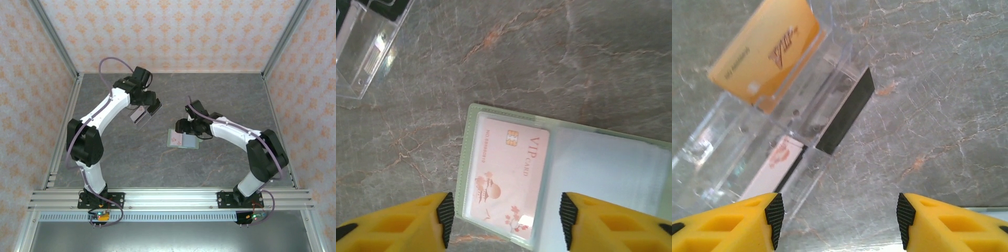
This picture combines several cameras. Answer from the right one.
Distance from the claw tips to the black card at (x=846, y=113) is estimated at 12.5 centimetres.
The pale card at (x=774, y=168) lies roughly 10.1 centimetres from the fingertips.
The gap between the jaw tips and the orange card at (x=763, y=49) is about 11.5 centimetres.
